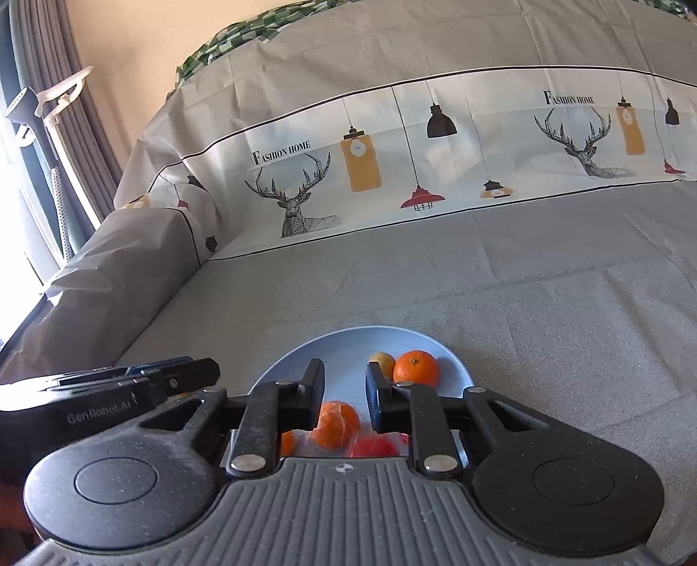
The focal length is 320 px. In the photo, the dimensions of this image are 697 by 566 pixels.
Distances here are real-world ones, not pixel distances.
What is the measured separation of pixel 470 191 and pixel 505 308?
30.5 cm

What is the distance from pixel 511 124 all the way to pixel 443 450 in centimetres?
64.4

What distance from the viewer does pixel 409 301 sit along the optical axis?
0.37 m

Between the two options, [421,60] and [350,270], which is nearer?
[350,270]

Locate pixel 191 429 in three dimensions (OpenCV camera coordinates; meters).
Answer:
(-0.036, 0.033, 0.067)

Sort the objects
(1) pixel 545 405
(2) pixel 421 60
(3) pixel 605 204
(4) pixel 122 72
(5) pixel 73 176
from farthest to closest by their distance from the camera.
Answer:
(4) pixel 122 72
(5) pixel 73 176
(2) pixel 421 60
(3) pixel 605 204
(1) pixel 545 405

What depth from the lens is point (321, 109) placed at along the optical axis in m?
0.57

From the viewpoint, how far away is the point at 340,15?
488mm

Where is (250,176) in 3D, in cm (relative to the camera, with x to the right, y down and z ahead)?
(-20.2, -24.8, 65.6)

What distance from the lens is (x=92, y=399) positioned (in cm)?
11.1

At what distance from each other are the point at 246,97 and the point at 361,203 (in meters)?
0.34

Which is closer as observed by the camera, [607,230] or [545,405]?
[545,405]

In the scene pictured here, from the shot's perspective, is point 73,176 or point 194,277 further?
point 73,176

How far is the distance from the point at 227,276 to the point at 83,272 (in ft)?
0.84

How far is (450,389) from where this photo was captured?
245mm

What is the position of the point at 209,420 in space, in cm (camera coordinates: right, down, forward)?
(-3.5, 3.3, 7.5)

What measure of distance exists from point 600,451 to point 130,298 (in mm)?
538

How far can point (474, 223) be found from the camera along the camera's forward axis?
0.46 m

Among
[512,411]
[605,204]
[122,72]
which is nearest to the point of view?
[512,411]

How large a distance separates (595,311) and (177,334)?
535 mm

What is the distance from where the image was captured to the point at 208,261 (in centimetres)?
62.9

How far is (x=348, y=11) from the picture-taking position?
0.48m

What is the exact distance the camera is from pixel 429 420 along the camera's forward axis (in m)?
0.07
